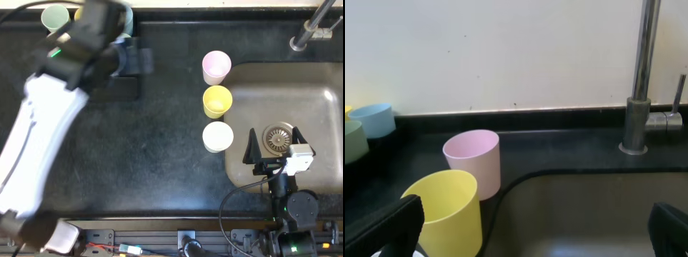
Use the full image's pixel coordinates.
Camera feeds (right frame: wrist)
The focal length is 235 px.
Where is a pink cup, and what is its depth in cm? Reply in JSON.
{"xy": [473, 161], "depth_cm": 28.2}
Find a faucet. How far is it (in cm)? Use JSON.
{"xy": [643, 71], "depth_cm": 34.1}
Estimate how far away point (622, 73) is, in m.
0.440
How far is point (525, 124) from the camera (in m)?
0.489
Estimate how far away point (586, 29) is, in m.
0.413
